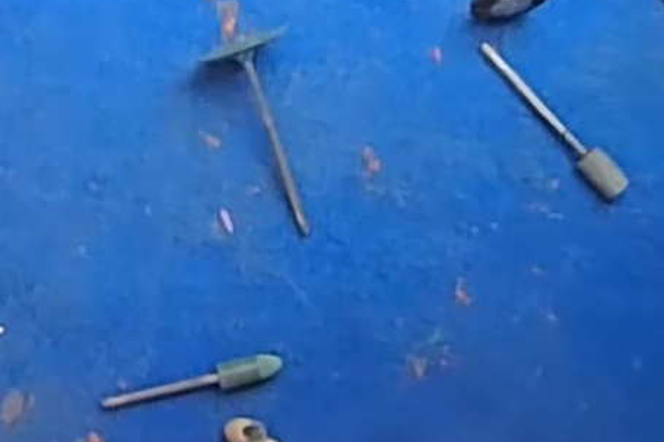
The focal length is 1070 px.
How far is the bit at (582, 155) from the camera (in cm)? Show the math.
Opposite edges: (480, 43), (622, 196)
Actual size: about 5.1 cm
Apparent size = sqrt((622 - 480)^2 + (196 - 43)^2) = 209 px
Depth = focal length * actual size / apparent size = 1070 * 5.1 / 209 = 26.1 cm
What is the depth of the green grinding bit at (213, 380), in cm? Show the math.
Opposite edges: (103, 409), (282, 362)
Actual size: about 4.2 cm
Apparent size = sqrt((282 - 103)^2 + (409 - 362)^2) = 185 px
Depth = focal length * actual size / apparent size = 1070 * 4.2 / 185 = 24.3 cm
